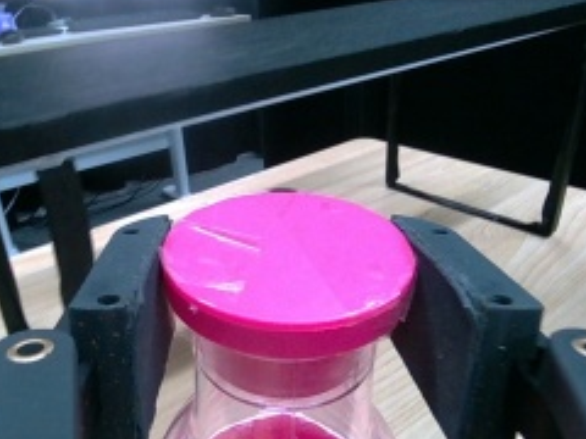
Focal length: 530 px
From the camera's viewpoint, is point column 103, row 271 closer in than point column 540, row 130?
Answer: Yes.
Depth estimate for the round pink lid @ column 289, row 269, please. [inches] Digits only.
Answer: 3.2
How much distance separates the camera from point column 450, row 191? [inches] Digits only.
Answer: 26.1
